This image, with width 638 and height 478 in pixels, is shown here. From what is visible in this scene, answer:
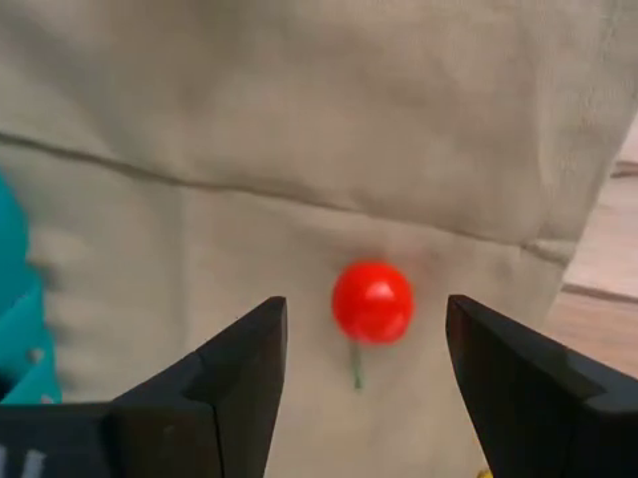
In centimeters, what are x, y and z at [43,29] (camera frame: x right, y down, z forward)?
(-7.8, -5.9, 12.3)

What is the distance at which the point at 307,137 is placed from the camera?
12.5cm

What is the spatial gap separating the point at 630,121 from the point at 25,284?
0.619ft

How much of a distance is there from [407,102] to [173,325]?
11.4 centimetres

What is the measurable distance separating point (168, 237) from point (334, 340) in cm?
6.7

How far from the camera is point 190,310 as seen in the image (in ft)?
0.52

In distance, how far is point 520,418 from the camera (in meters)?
0.07

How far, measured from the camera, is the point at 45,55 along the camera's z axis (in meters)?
0.13

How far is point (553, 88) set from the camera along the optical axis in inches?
4.29

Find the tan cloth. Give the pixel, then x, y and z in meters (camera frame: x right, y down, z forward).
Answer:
[295, 120], at (-0.006, -0.034, 0.123)

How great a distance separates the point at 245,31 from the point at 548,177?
9.2 cm

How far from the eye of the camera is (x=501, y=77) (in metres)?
0.11

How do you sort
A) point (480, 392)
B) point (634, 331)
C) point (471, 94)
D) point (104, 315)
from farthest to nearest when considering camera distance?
point (104, 315) → point (634, 331) → point (471, 94) → point (480, 392)

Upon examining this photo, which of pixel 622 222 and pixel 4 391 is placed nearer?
pixel 622 222

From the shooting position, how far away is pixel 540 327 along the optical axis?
0.452 ft

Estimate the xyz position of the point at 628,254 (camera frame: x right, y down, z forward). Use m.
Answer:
(0.091, 0.005, 0.124)

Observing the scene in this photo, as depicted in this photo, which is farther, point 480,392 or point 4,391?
point 4,391

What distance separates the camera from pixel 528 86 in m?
0.11
